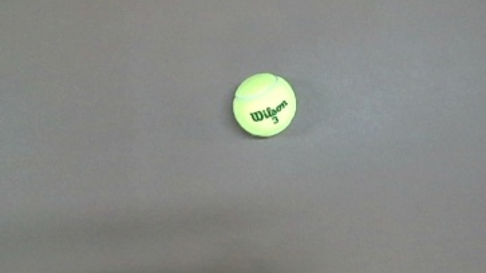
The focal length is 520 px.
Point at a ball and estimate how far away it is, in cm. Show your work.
Location: (265, 99)
Opposite edges: (264, 74), (264, 137)
Apparent span = 137 - 74 = 63 px
Real span ~ 6.6 cm
Distance = focal length * real span / apparent span = 520 * 6.6 / 63 = 54.5 cm
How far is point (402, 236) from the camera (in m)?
0.598
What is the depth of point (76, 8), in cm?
58.5
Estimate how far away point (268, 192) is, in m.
0.594
